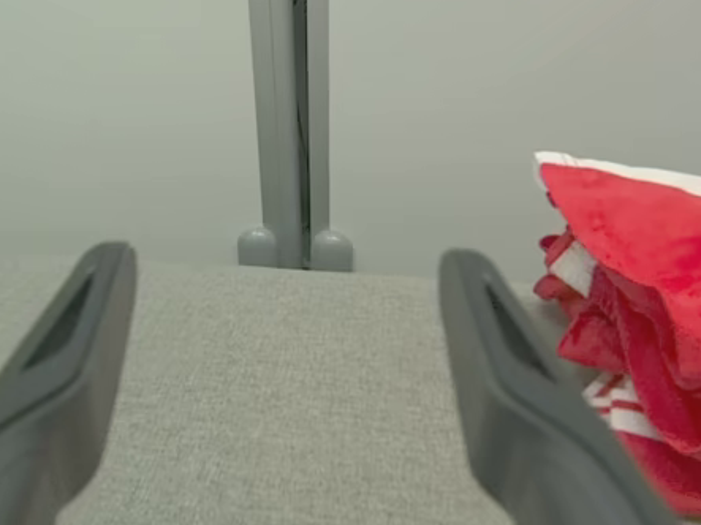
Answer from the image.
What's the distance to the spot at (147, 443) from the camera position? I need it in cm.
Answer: 29.5 cm.
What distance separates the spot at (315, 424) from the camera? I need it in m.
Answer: 0.308 m.
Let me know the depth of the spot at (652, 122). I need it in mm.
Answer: 642 mm.
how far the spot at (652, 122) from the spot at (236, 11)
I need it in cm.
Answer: 35.4 cm.
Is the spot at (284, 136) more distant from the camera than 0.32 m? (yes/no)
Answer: Yes.
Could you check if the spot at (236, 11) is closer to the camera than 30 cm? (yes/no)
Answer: No.
